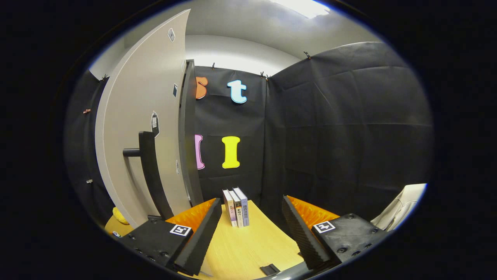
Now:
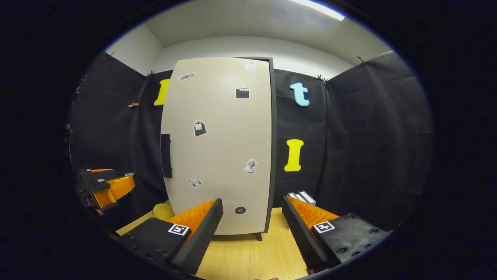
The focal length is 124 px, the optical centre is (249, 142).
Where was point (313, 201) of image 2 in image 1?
[246, 197]
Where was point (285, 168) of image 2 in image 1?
[223, 165]
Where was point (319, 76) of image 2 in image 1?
[261, 73]
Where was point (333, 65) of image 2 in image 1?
[279, 61]
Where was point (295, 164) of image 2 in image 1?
[233, 161]
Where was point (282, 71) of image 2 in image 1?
[222, 69]
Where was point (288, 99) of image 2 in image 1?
[223, 97]
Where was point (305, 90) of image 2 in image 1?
[243, 87]
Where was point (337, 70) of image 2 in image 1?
[282, 66]
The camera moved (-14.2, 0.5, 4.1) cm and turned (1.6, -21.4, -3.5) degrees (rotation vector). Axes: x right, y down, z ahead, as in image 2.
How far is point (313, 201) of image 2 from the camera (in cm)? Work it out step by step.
Match in image 1: (246, 197)
Lens distortion: too large to triangulate
Estimated depth: about 45.7 cm
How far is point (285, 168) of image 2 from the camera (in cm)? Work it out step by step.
Match in image 1: (223, 165)
Lens distortion: too large to triangulate
Estimated depth: about 94.9 cm
